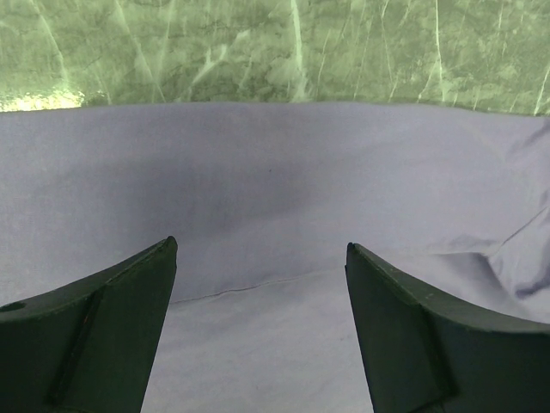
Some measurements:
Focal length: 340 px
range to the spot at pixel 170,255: 14.1 cm.
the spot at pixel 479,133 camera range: 27.0 cm.
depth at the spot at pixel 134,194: 17.7 cm.
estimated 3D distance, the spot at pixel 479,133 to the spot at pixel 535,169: 9.3 cm.
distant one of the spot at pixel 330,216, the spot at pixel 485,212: The spot at pixel 485,212.
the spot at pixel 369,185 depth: 23.4 cm.
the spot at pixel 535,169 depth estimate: 31.2 cm.
